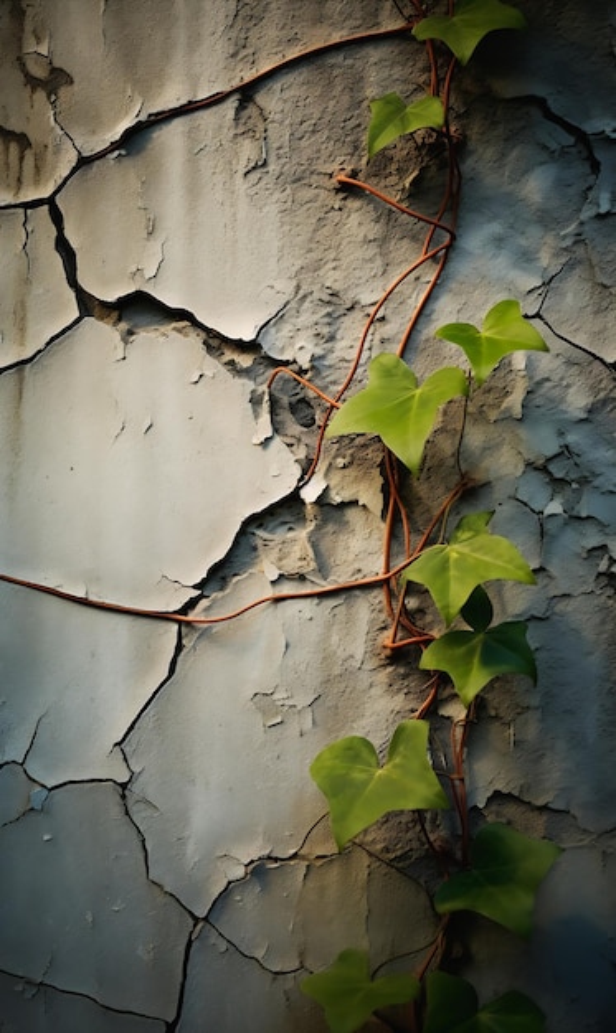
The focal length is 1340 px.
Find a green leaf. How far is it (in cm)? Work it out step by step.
Pixel: (377, 783)
Endpoints: (326, 796), (428, 763)
Size in pixels = sqrt((428 - 326)^2 + (796 - 763)^2) = 107 px
Physical size ≈ 4.5 cm
Depth = focal length * physical size / size in pixels = 1340 * 4.5 / 107 = 56.4 cm
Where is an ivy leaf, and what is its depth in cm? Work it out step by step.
Pixel: (398, 406)
Endpoints: (327, 436), (466, 380)
Size in pixels = sqrt((466 - 327)^2 + (436 - 380)^2) = 150 px
Physical size ≈ 6.4 cm
Depth = focal length * physical size / size in pixels = 1340 * 6.4 / 150 = 57.2 cm
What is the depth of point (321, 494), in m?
0.614
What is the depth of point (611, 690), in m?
0.600
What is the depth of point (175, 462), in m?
0.618
